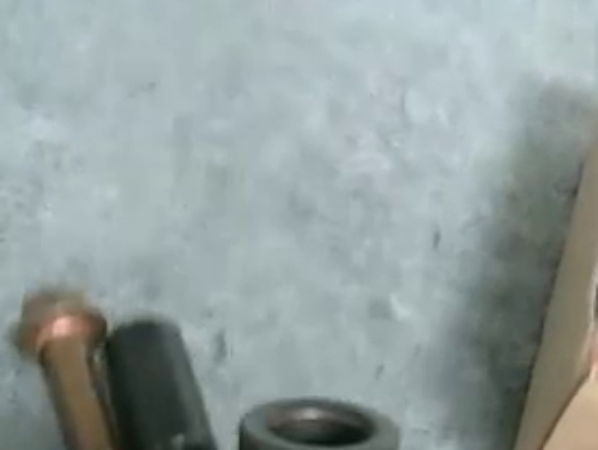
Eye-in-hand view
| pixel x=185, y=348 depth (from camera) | 9.0 inches |
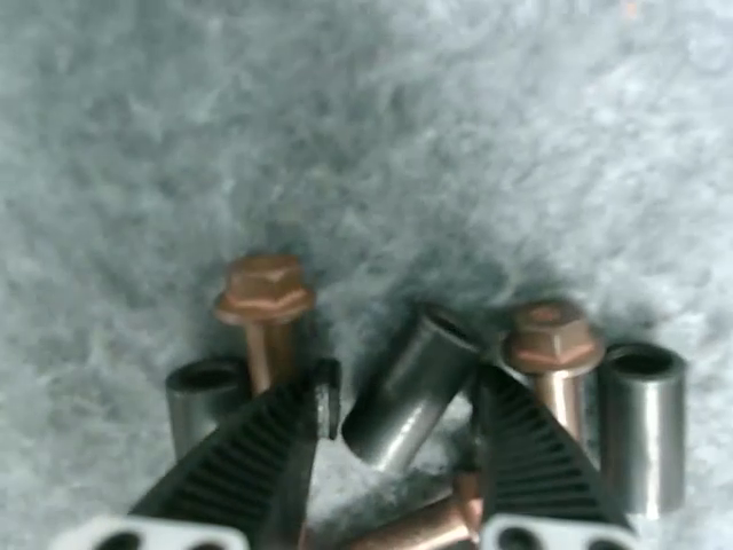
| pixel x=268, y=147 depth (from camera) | 4.1 inches |
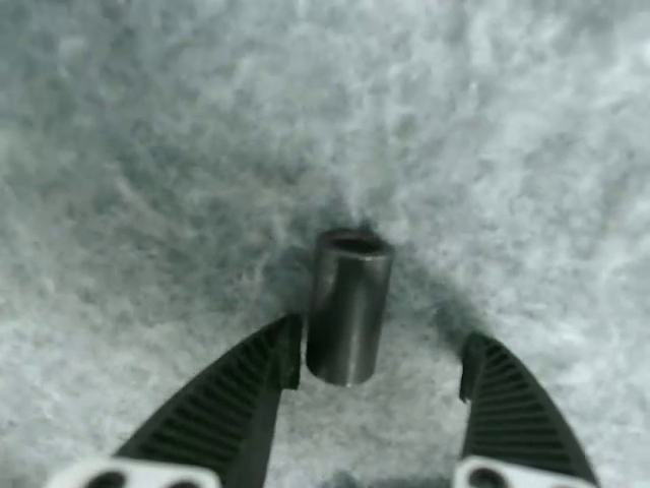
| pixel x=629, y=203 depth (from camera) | 4.5 inches |
